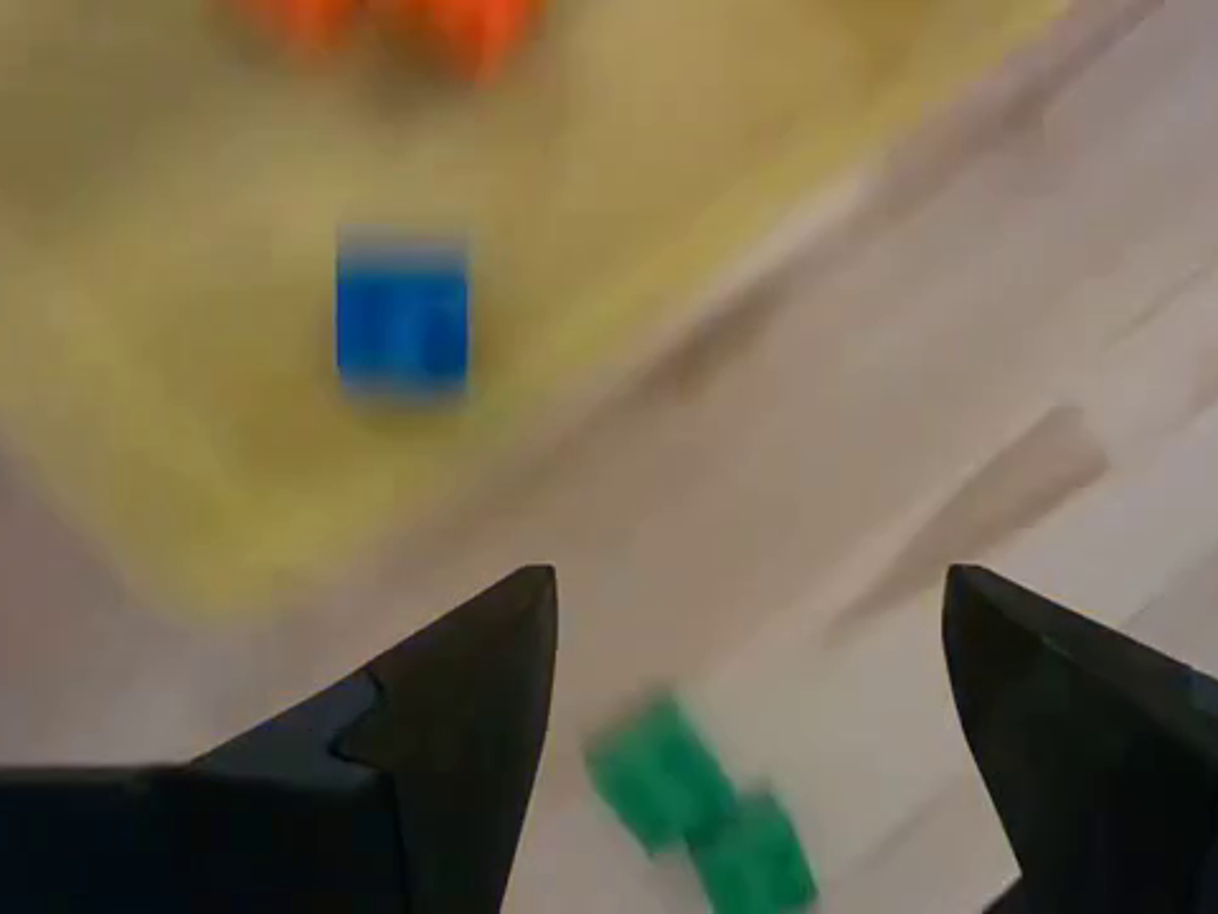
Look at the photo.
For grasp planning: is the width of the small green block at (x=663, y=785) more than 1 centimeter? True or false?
true
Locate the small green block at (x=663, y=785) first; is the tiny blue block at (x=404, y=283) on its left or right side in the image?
left
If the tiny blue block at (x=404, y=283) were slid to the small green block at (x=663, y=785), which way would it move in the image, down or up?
down
